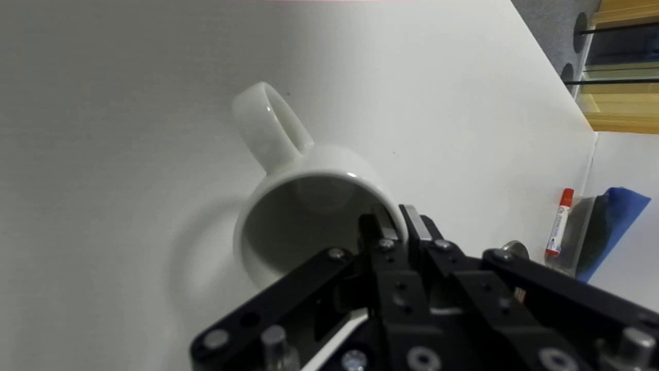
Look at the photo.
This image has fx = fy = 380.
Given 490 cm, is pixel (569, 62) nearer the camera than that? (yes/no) Yes
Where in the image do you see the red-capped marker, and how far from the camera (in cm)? (559, 221), 71 cm
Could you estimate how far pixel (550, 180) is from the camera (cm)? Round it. The picture puts pixel (550, 180) at a depth of 64 cm.
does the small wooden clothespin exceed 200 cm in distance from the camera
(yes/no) I don't see a small wooden clothespin.
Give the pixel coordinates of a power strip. I don't see a power strip.
